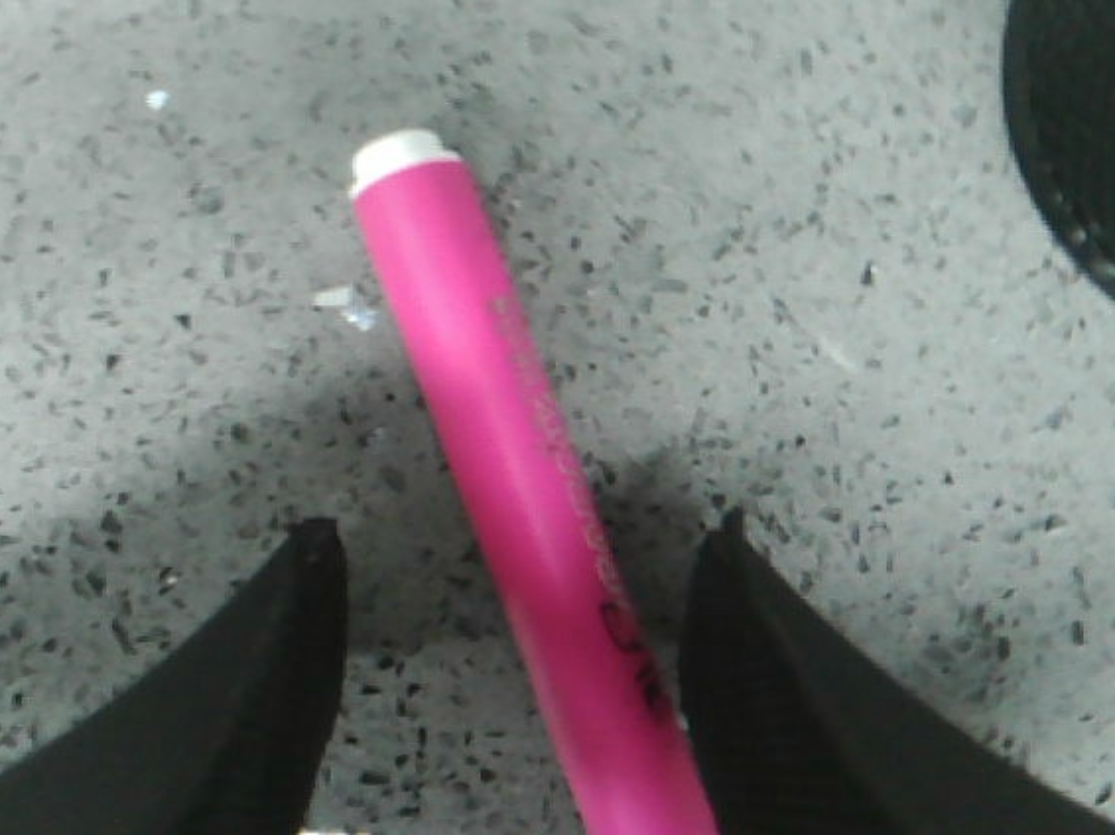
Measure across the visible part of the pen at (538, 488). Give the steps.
Actual size ≈ 1.5 cm
Edges: (470, 515), (582, 472)
Size in the image = √((582 - 470)² + (515 - 472)²) = 120 px
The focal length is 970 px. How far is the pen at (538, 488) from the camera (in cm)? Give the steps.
Distance = focal length × actual size / size in the image = 970 × 1.5 / 120 = 12.1 cm
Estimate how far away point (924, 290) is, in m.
0.14
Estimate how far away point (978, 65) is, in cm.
13.8
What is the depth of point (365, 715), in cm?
12.6
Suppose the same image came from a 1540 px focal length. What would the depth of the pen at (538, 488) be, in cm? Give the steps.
Distance = focal length × actual size / size in the image = 1540 × 1.5 / 120 = 19.2 cm
